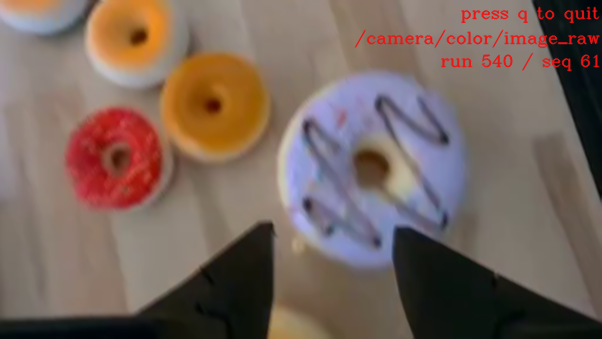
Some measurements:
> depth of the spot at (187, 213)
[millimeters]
197 millimetres.
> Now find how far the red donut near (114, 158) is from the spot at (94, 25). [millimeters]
65 millimetres.
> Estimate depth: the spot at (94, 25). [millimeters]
187 millimetres.
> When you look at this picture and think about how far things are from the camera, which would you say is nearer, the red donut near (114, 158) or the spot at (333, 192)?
The spot at (333, 192).
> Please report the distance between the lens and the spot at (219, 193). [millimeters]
198 millimetres.
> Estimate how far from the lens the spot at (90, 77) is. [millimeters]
205 millimetres.
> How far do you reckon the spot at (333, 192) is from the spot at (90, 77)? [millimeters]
146 millimetres.
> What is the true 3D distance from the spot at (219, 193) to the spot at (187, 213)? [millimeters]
19 millimetres.
